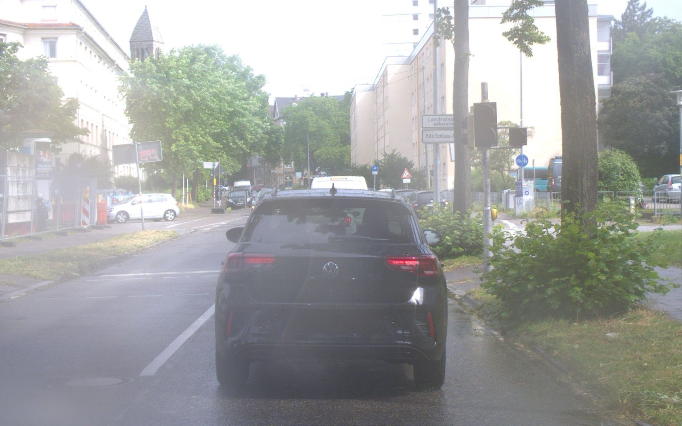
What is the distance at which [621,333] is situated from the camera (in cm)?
1198

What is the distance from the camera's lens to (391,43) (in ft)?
99.2

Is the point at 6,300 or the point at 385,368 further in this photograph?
the point at 6,300

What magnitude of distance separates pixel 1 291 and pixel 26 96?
3760 centimetres

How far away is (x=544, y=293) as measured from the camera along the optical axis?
13.0 meters

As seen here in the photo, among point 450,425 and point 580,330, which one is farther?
point 580,330

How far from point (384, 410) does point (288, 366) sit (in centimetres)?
75

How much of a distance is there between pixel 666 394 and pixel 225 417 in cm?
318

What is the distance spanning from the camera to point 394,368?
8.57 m

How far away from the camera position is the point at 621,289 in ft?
41.8

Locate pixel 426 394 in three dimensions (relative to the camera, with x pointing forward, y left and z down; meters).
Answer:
(8.61, -0.62, 1.31)

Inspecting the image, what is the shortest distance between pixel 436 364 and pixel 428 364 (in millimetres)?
62

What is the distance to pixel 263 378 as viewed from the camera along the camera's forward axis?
8.67 m

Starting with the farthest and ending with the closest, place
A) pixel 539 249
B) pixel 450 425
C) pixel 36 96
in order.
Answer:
pixel 36 96 > pixel 539 249 > pixel 450 425

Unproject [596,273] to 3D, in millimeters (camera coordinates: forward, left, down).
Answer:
(12858, -2724, 685)

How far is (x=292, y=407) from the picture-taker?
339 inches

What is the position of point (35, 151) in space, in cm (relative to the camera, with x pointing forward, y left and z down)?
(5297, 1318, -247)

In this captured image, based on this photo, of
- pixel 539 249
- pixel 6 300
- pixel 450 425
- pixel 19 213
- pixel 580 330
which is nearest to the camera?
pixel 450 425

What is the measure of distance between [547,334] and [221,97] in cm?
6726

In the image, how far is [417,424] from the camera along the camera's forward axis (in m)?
8.58

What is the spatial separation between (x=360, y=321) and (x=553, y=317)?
4.90m

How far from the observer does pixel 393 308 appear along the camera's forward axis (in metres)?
8.67
